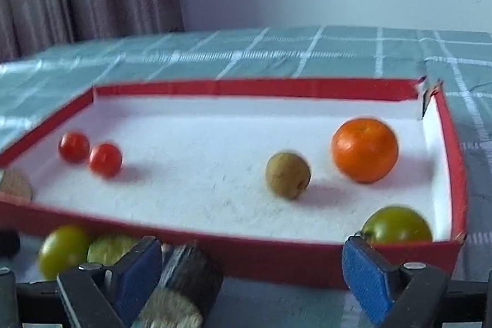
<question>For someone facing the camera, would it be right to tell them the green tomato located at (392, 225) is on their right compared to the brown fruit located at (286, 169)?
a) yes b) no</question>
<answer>b</answer>
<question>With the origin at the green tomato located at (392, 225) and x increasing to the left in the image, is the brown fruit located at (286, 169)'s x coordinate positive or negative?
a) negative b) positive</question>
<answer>b</answer>
